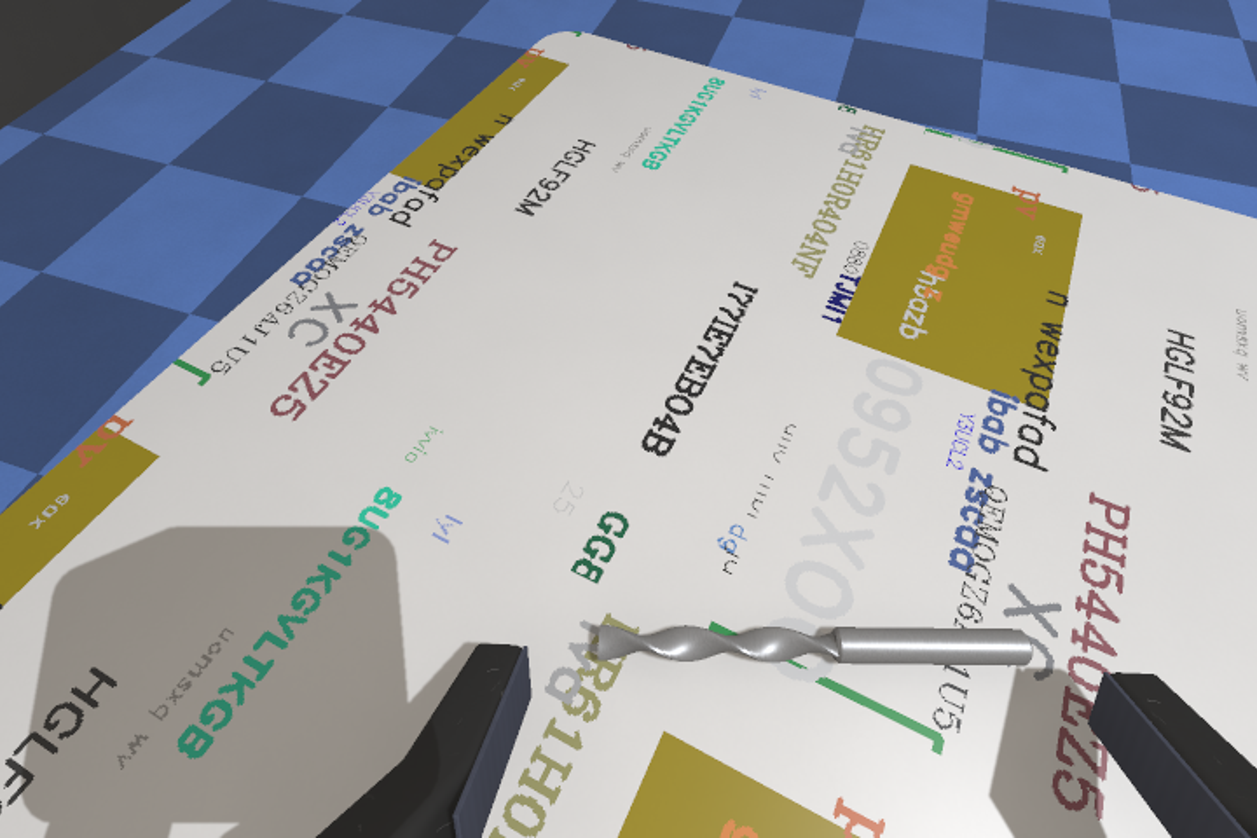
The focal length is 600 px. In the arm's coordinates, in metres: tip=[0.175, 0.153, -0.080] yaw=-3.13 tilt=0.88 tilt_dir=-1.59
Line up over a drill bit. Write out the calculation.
Drill bit: at (831, 645)
Where the gripper would land, going straight down: (797, 690)
Error right in the image ≈ 0.005 m
Error up in the image ≈ 0.007 m
Image right, in the arm's axes = (cos(yaw), sin(yaw)) = (cos(-3.13), sin(-3.13)) = (-1.000, -0.012)
Image up, in the arm's axes = (-sin(yaw), cos(yaw)) = (0.012, -1.000)
Move = error right * image right + error up * image up = 0.005 * (-1.000, -0.012) + 0.007 * (0.012, -1.000) = (-0.005, -0.007) m
Goal = tip + move = (0.175, 0.153) + (-0.005, -0.007) = (0.170, 0.146) m
Length of the move = sqrt((-0.005)^2 + (-0.007)^2) = 0.009 m
Lined up to begin with (within 0.02 m)? 0.009 < 0.02, so yes
